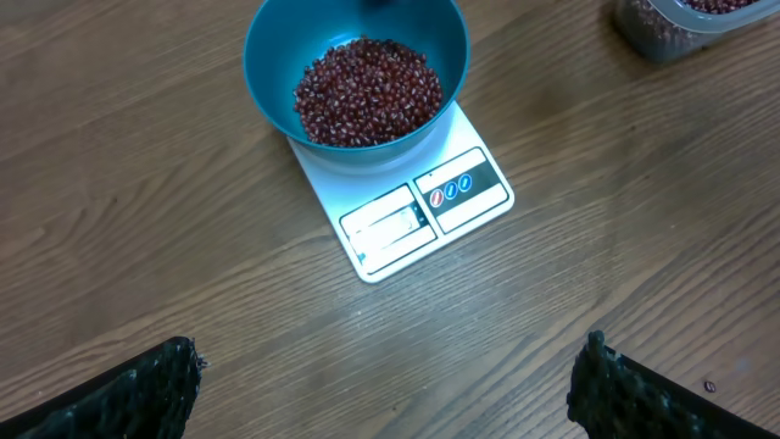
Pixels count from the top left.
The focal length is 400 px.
gripper has to go right for the white scale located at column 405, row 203? Write 1 for yes and 0 for no.
1
If you want to line up with the blue bowl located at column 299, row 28, is it a left or a right move?
left
If the end effector travels 0.55 m straight along where it's pointed, does it stop short of the blue bowl? Write 1 for yes and 0 for no.
0
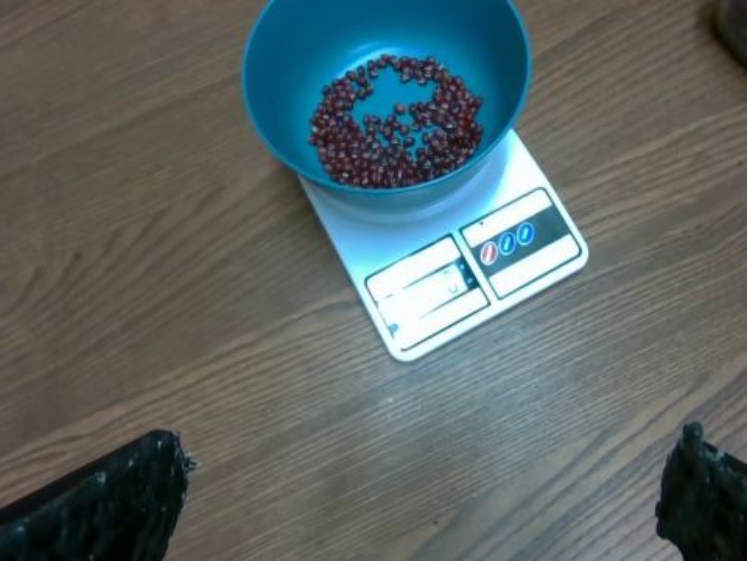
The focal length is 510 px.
gripper has to go right for the scale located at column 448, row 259? Write 1 for yes and 0 for no.
1
If the end effector travels 0.1 m straight along where it's pointed, does it stop short of the scale? Write 1 for yes and 0 for no.
1
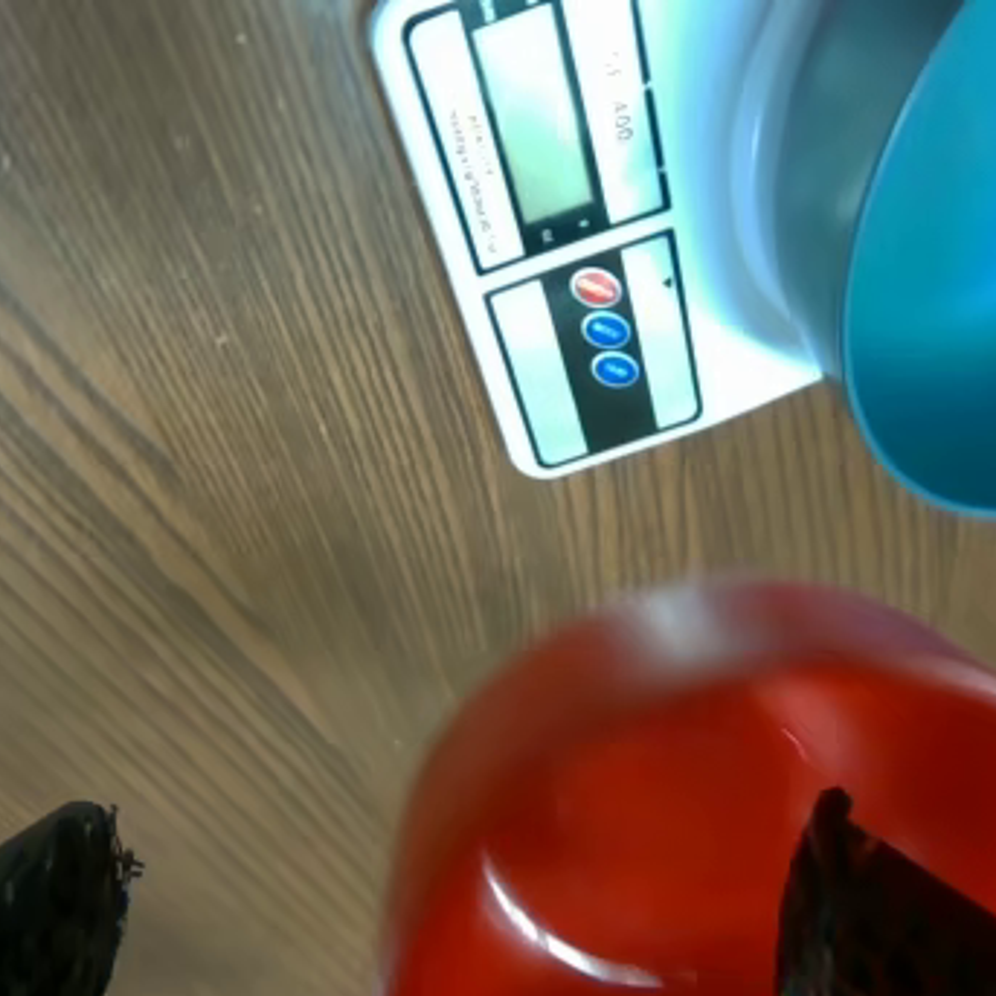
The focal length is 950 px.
gripper has to go right for the white scale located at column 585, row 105? Write 1 for yes and 0 for no.
1
If the end effector travels 0.09 m straight along where it's pointed, does it stop short of the white scale? Write 1 for yes and 0 for no.
1
